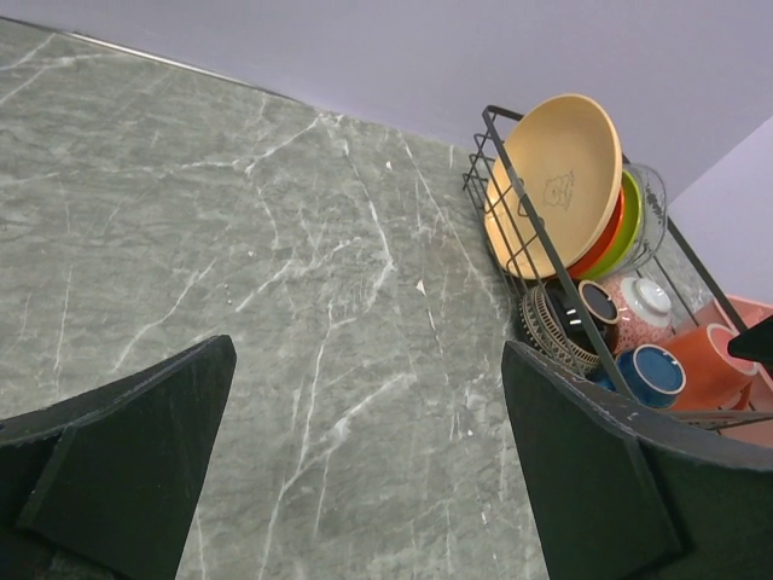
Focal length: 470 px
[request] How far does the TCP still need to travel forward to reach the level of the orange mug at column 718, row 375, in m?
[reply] 0.141 meters
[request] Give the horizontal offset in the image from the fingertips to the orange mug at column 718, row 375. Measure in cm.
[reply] 31.4 centimeters to the right
